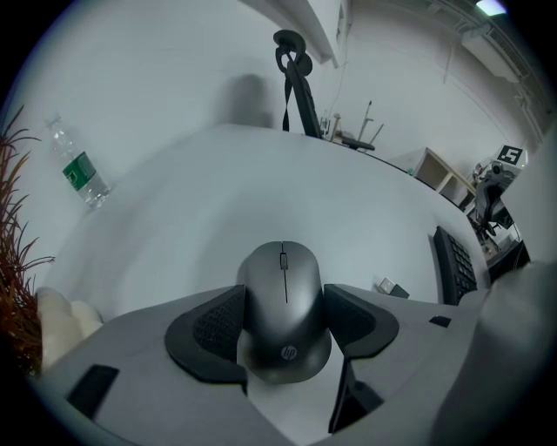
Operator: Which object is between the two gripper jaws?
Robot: The computer mouse
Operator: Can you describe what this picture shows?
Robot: A gripper's two jaws are around a grey computer mouse at a white table, with a plastic bottle, a black keyboard and a reddish-brown bristly object also in view.
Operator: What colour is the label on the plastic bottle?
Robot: The label on the bottle is green.
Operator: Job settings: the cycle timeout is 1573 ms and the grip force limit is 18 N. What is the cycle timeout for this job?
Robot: 1573 ms
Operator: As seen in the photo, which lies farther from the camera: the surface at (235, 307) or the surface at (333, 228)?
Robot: Of the two, the surface at (235, 307) and the surface at (333, 228), the farther is the surface at (333, 228).
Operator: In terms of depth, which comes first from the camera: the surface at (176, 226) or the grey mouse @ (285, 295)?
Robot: In the depth comparison of the surface at (176, 226) and the grey mouse @ (285, 295), the closer one is the grey mouse @ (285, 295).
